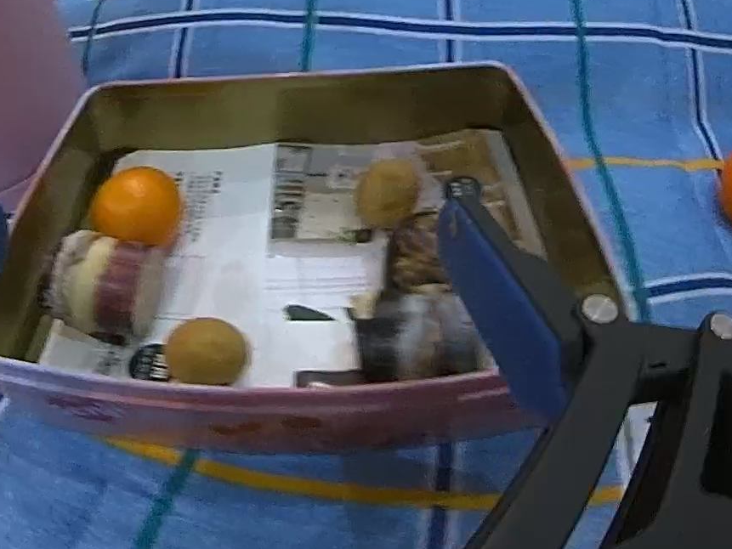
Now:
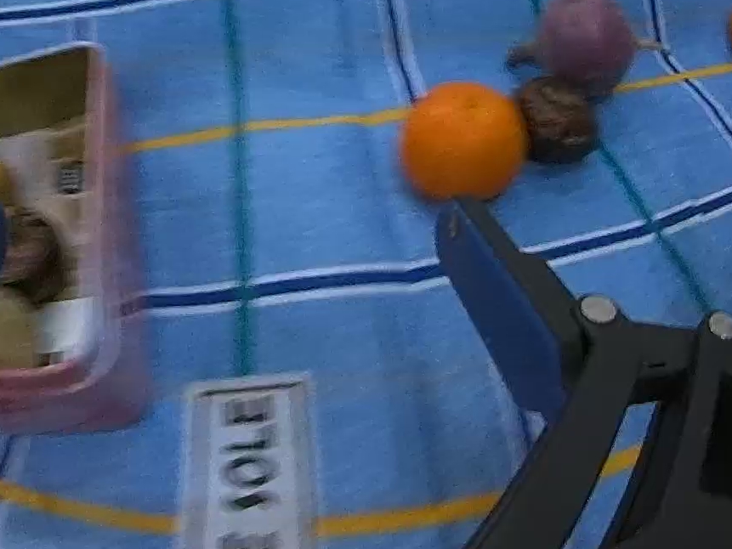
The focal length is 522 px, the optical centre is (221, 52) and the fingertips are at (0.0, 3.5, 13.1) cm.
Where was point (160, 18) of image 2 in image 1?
[525, 53]
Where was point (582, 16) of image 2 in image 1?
out of view
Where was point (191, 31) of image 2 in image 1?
[549, 69]
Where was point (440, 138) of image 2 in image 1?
out of view
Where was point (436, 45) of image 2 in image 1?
[720, 112]
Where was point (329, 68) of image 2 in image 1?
[654, 119]
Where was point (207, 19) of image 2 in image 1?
[564, 62]
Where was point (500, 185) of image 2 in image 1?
out of view
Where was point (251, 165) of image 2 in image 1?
[620, 192]
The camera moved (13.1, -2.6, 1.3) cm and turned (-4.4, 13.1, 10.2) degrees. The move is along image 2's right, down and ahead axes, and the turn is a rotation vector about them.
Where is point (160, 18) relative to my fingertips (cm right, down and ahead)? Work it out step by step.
Same point in image 1: (525, 53)
Lens distortion: too large to triangulate
Depth by eye: about 26.2 cm
Right of the camera = (x - centre x) * depth / focal length = (160 - 221) * 26.2 / 522 = -3.1 cm
Down from the camera = (y - centre y) * depth / focal length = (18 - 52) * 26.2 / 522 = -1.7 cm
Offset = (right, down, depth) - fingertips = (-3.1, -1.7, 26.2) - (0.0, 3.5, 13.1) = (-3.1, -5.2, 13.1) cm
Is that point where the fingertips would close? no
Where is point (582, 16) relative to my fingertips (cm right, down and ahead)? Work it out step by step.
Same point in image 1: out of view, so can't triangulate
Depth by eye: about 17.9 cm
Right of the camera: about 15.1 cm
Down from the camera: about -1.5 cm
Offset = (right, down, depth) - fingertips = (15.1, -1.5, 17.9) - (0.0, 3.5, 13.1) = (15.1, -5.0, 4.8) cm
Is that point where the fingertips would close? no
